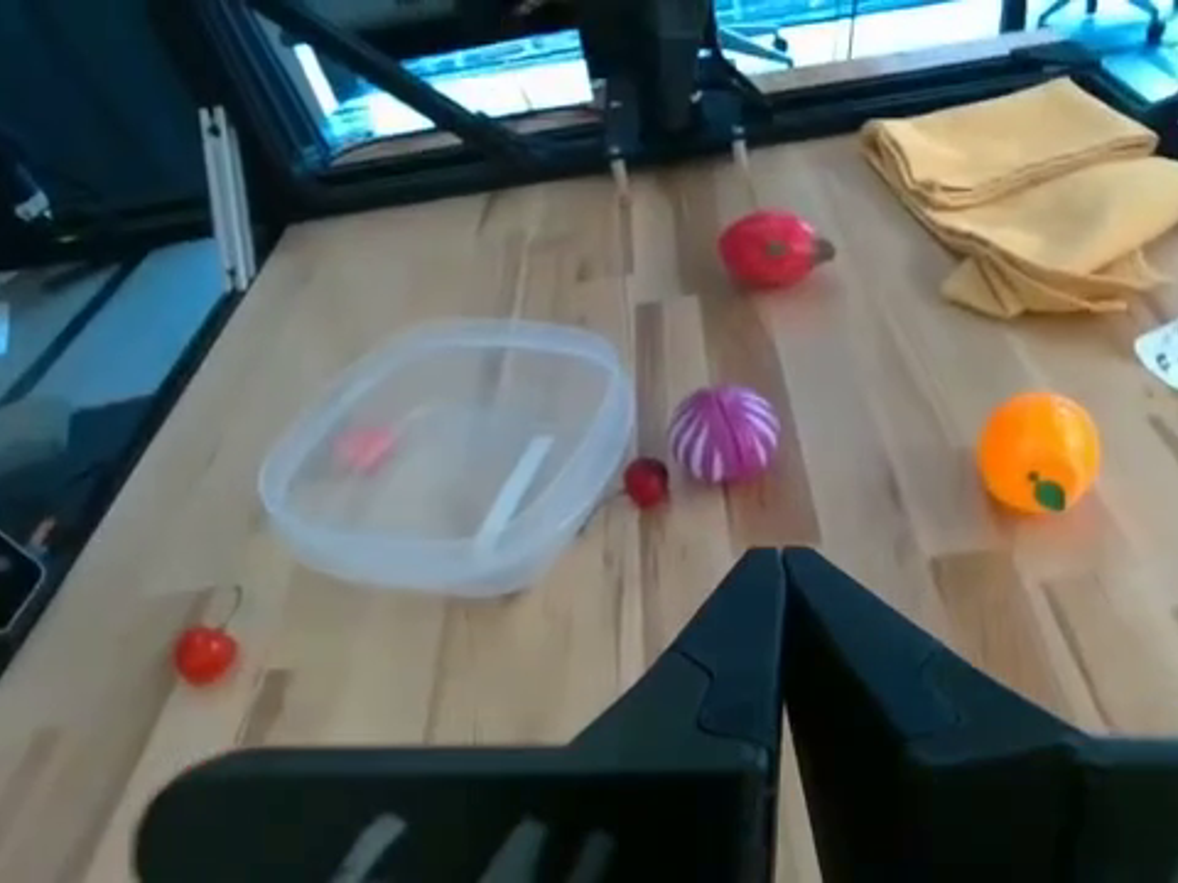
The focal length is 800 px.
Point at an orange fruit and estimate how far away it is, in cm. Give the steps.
Pixel: (1036, 452)
Opposite edges: (977, 452), (1098, 452)
Span in pixels = 1098 - 977 = 121 px
Actual span ≈ 5.3 cm
Distance from the camera = focal length × actual span / span in pixels = 800 × 5.3 / 121 = 35.0 cm
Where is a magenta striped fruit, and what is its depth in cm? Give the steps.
Pixel: (727, 420)
Opposite edges: (671, 434), (779, 434)
Span in pixels = 779 - 671 = 108 px
Actual span ≈ 5.5 cm
Distance from the camera = focal length × actual span / span in pixels = 800 × 5.5 / 108 = 40.7 cm
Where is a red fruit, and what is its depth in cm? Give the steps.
Pixel: (771, 244)
Opposite edges: (730, 269), (812, 228)
Span in pixels = √((812 - 730)² + (269 - 228)²) = 92 px
Actual span ≈ 6.0 cm
Distance from the camera = focal length × actual span / span in pixels = 800 × 6.0 / 92 = 52.2 cm
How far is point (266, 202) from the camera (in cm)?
69.3
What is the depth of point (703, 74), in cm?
70.5
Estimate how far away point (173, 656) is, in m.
0.374
